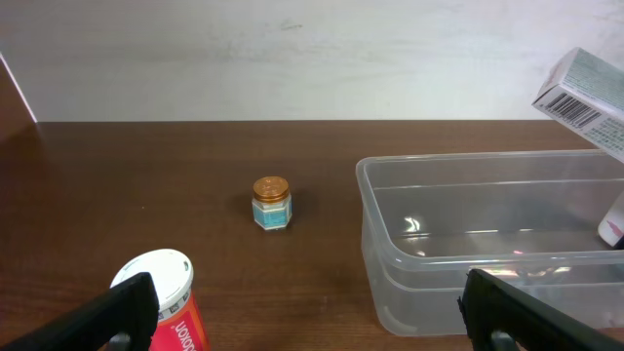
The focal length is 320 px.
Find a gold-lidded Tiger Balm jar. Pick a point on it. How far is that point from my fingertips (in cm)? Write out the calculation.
Where the fingertips would meet: at (309, 288), depth ≈ 9.5 cm
Gold-lidded Tiger Balm jar: at (271, 203), depth ≈ 34.0 cm
Ahead = object depth - fingertip depth = 34.0 - 9.5 = 24.5 cm
Right of the fingertips ≈ -4.3 cm
Down from the fingertips ≈ -0.5 cm
Total distance = √(ahead² + right² + down²) = √(24.5² + (-4.3)² + (-0.5)²) = 24.9 cm
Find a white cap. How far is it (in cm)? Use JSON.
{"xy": [166, 262], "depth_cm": 16.3}
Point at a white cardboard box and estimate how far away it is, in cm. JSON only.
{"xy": [581, 92], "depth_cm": 19.5}
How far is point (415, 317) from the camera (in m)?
0.240
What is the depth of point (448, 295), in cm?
22.5
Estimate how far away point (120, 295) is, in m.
0.078
